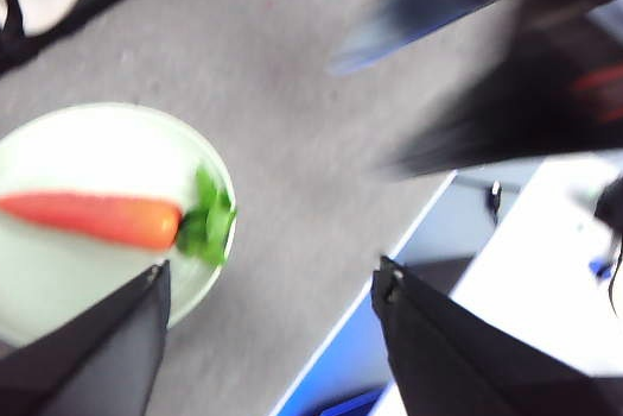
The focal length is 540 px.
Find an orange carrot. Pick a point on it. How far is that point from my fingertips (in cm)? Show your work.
Where the fingertips would meet: at (274, 276), depth ≈ 13.3 cm
Orange carrot: at (145, 222), depth ≈ 38.2 cm
Forward = object depth − fingertip depth = 38.2 − 13.3 = 24.9 cm
Right of the fingertips ≈ -9.1 cm
Down from the fingertips ≈ 1.3 cm
Distance = √(forward² + right² + down²) = √(24.9² + (-9.1)² + 1.3²) = 26.5 cm
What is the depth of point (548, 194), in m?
0.46
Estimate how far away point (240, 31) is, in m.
0.53
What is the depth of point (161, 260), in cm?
40.3
